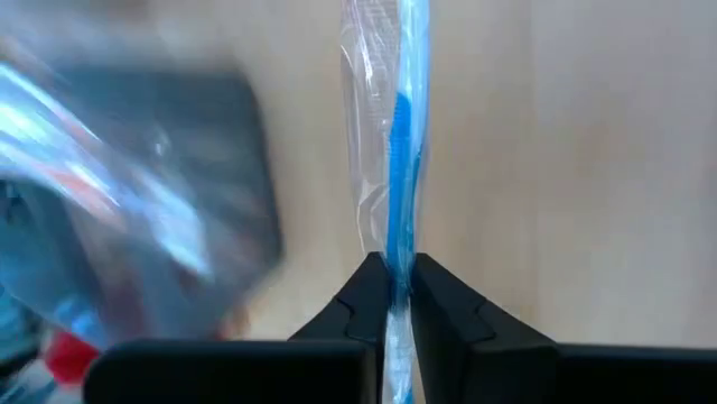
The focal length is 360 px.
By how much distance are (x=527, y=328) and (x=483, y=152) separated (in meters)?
0.082

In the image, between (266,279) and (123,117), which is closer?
(123,117)

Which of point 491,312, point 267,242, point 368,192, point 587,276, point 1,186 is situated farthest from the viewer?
point 1,186

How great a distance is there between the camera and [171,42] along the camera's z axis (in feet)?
0.639

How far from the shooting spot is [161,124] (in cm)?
16.8

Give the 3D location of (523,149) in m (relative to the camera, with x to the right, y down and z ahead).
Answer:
(0.057, -0.019, 0.126)

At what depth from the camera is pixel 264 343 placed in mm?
37

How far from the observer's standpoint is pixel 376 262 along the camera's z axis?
0.096m

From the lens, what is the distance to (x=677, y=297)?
0.388 feet

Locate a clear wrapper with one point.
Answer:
(394, 181)

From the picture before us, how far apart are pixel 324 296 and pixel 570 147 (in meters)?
0.144

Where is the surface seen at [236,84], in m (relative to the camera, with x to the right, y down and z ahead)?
(-0.061, -0.059, 0.178)

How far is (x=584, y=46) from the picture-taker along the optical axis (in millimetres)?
107

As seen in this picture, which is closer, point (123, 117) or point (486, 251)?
point (486, 251)

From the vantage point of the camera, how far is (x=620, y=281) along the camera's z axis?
125 millimetres

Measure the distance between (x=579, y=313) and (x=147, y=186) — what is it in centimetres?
19.7

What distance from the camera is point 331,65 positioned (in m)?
0.152

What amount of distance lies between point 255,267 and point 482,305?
0.148 m
